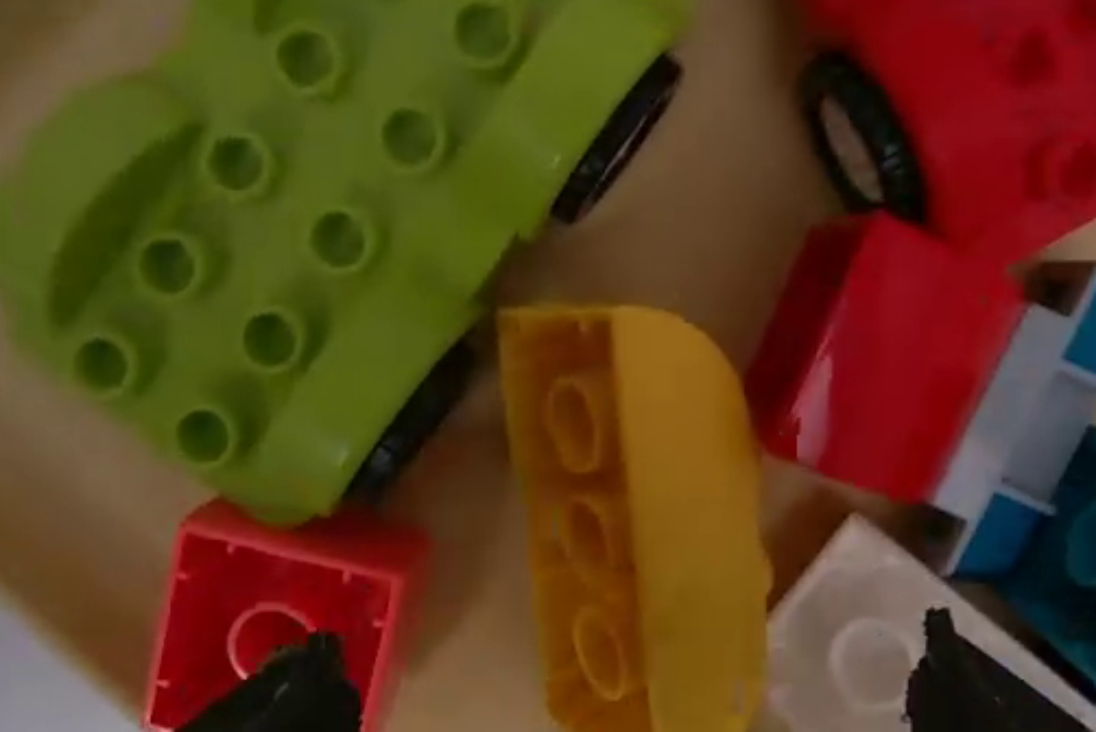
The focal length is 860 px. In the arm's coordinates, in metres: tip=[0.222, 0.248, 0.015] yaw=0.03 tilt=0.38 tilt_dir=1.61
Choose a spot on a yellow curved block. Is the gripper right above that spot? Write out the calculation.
Yellow curved block: at (660, 540)
Going straight down, the gripper lands at: (627, 654)
Offset right in the picture ≈ 0.003 m
Offset up in the picture ≈ 0.014 m
Picture right, in the arm's axes = (cos(yaw), sin(yaw)) = (cos(0.03), sin(0.03)) = (1.000, 0.030)
Picture up, in the arm's axes = (-sin(yaw), cos(yaw)) = (-0.030, 1.000)
Move = offset right * picture right + offset up * picture up = 0.003 * (1.000, 0.030) + 0.014 * (-0.030, 1.000) = (0.003, 0.014) m
New position = tip + move = (0.222, 0.248) + (0.003, 0.014) = (0.225, 0.262) m
Distance to move = sqrt(0.003^2 + 0.014^2) = 0.014 m
Lined up (within 0.02 m)? 0.014 < 0.02, so yes
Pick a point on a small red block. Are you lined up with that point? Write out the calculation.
Small red block: at (278, 619)
Going straight down, the gripper lands at: (627, 654)
Offset right in the picture ≈ -0.051 m
Offset up in the picture ≈ -0.002 m
Picture right, in the arm's axes = (cos(yaw), sin(yaw)) = (cos(0.03), sin(0.03)) = (1.000, 0.030)
Picture up, in the arm's axes = (-sin(yaw), cos(yaw)) = (-0.030, 1.000)
Move = offset right * picture right + offset up * picture up = -0.051 * (1.000, 0.030) + (-0.002) * (-0.030, 1.000) = (-0.051, -0.004) m
New position = tip + move = (0.222, 0.248) + (-0.051, -0.004) = (0.171, 0.244) m
Distance to move = sqrt((-0.051)^2 + (-0.004)^2) = 0.051 m
Lined up (within 0.02 m)? 0.051 >= 0.02, so no
